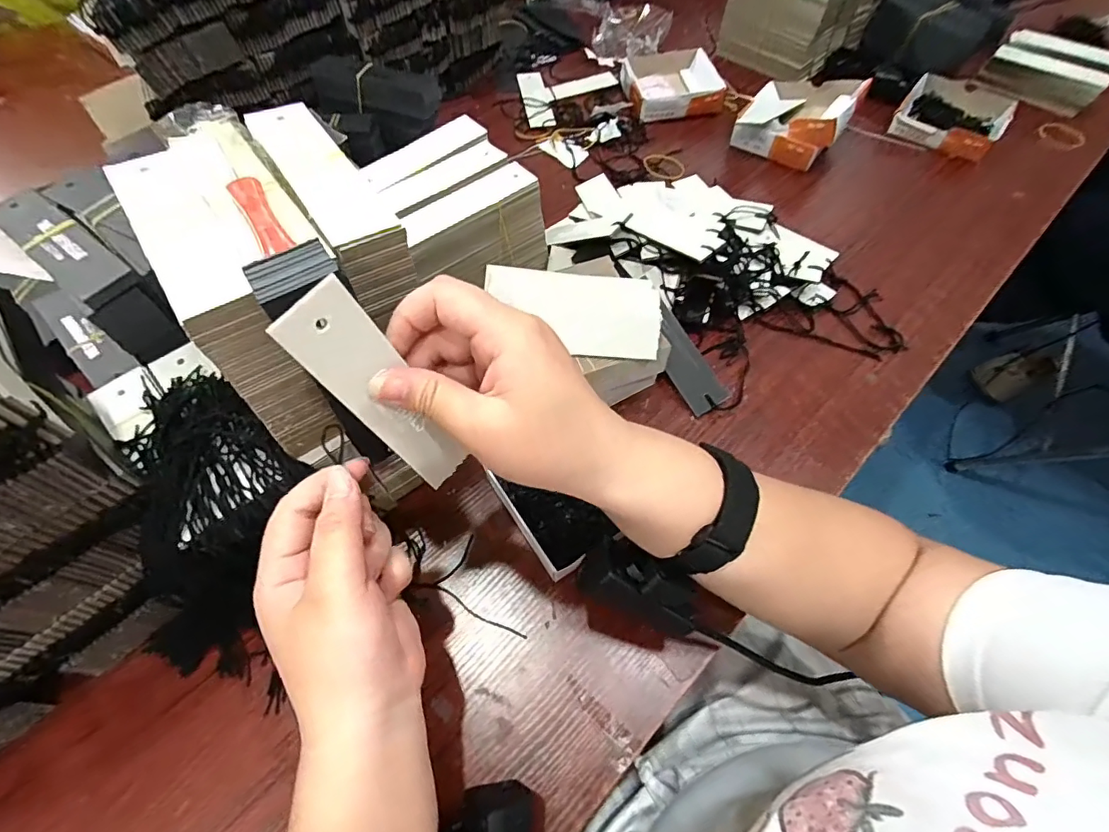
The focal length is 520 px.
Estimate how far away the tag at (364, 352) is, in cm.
23.3
